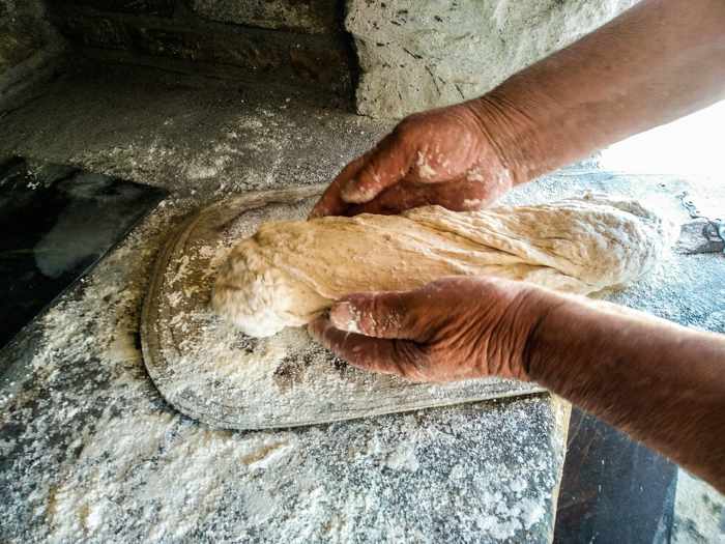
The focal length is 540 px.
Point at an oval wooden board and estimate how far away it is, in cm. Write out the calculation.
Location: (268, 364)
Edges: (150, 280), (532, 392)
Apparent size = √((532 - 150)² + (392 - 280)²) = 398 px
Physical size ≈ 29.0 cm
Distance from the camera = focal length · physical size / apparent size = 540 · 29.0 / 398 = 39.3 cm
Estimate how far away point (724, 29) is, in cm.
32.8
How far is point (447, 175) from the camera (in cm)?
40.5
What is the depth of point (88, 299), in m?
0.437
